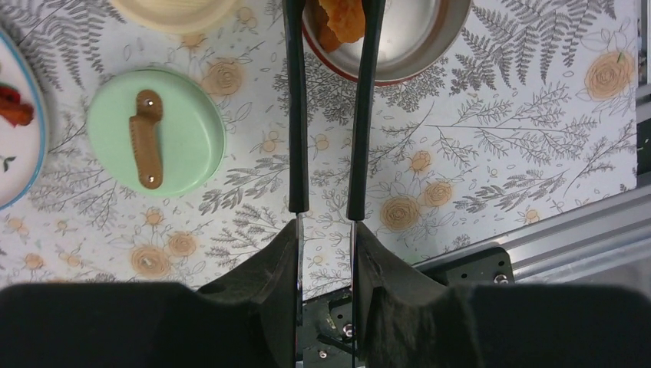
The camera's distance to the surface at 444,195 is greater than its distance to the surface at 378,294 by 25.3 centimeters.
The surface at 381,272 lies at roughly 8.6 centimeters from the camera.
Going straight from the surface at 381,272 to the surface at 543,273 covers 36.4 centimeters.
